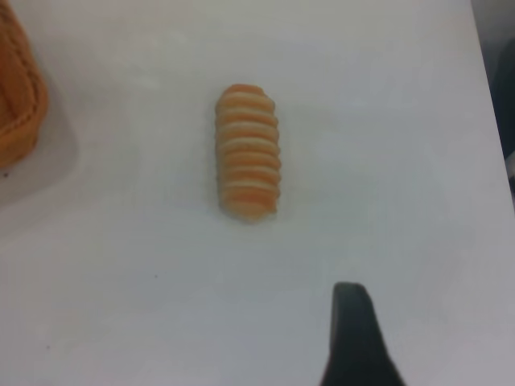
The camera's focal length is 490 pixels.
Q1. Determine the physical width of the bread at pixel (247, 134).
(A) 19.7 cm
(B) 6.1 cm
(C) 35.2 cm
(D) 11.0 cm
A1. (B)

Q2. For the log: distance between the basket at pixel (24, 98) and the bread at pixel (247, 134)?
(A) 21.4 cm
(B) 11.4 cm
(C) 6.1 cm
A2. (A)

